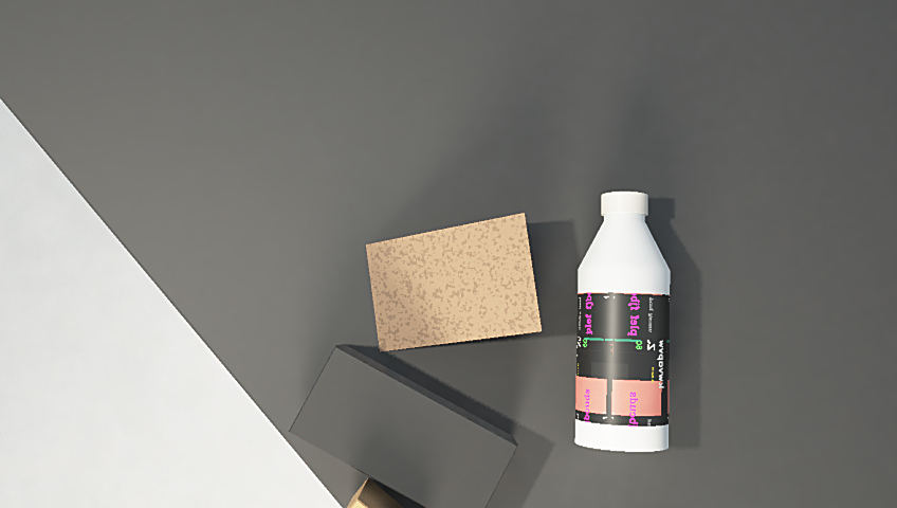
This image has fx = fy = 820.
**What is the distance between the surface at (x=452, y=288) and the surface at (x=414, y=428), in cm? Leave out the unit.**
9

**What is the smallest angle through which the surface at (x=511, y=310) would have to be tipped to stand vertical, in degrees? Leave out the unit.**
61

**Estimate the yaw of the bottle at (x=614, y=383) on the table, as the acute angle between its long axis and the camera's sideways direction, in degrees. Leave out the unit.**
88

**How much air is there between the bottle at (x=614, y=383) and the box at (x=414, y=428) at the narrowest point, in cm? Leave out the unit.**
4

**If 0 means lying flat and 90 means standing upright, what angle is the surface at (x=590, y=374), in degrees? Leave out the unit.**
54

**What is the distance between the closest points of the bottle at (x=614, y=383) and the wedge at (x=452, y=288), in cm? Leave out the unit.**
3

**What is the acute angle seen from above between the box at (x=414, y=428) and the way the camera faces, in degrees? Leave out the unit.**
62

